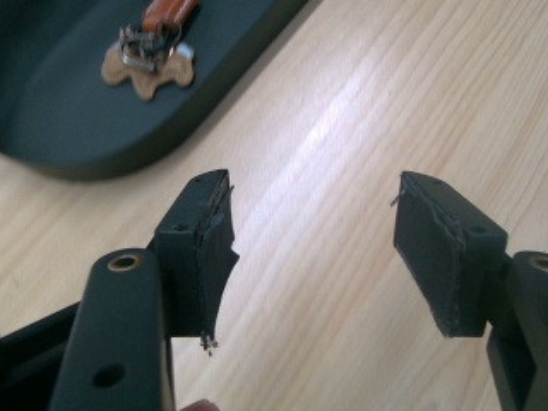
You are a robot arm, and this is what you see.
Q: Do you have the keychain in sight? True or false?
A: true
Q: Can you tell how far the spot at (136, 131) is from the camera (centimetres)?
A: 22.4 cm
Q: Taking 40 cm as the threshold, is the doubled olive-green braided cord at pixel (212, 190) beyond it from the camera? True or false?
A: not in the image
